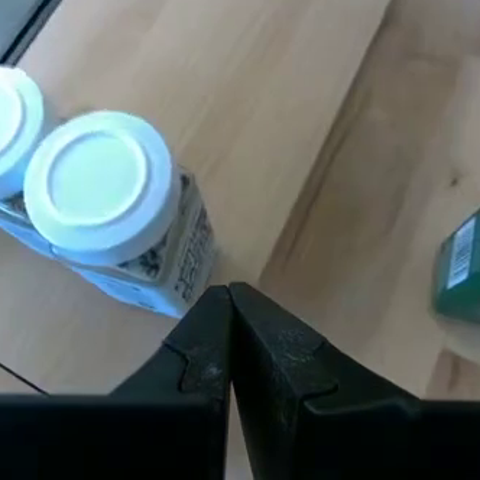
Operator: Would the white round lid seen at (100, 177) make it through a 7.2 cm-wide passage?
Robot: yes
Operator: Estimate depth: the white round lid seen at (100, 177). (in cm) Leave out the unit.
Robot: 13.2
